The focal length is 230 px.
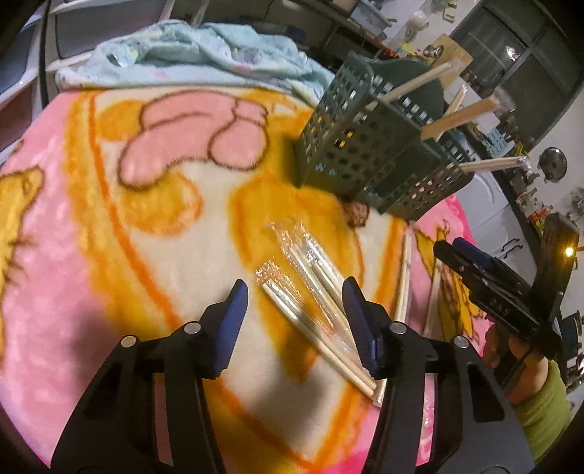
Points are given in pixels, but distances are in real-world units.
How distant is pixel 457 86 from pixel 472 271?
1.947 m

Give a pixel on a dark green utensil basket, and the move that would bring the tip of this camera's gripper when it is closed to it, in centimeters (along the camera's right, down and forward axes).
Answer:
(369, 160), offset (6.8, -9.8, 5.3)

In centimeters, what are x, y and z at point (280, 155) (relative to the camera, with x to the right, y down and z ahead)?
(-1.2, -7.7, 21.4)

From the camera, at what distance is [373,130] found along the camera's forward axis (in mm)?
155

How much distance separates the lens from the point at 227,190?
165 mm

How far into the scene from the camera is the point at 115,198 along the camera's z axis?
4.67 inches

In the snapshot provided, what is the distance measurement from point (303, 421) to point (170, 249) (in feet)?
0.446

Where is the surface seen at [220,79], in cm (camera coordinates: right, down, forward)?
(-9.4, -20.3, 23.8)

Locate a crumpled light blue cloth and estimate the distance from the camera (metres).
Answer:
[197,54], 0.225 metres

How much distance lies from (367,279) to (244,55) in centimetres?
35.9

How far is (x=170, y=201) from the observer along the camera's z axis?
138 mm

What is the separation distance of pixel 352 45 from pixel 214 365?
1665mm

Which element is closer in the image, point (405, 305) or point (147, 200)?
point (147, 200)

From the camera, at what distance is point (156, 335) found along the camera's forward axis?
0.096 meters

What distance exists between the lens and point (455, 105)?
0.608ft

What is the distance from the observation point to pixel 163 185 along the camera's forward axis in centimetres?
14.1

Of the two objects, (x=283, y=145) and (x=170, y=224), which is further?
(x=283, y=145)

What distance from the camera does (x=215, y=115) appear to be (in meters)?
0.204

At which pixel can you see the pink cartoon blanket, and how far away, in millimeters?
(109, 226), 109 millimeters

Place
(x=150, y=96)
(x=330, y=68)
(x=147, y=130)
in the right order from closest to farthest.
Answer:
(x=147, y=130)
(x=150, y=96)
(x=330, y=68)
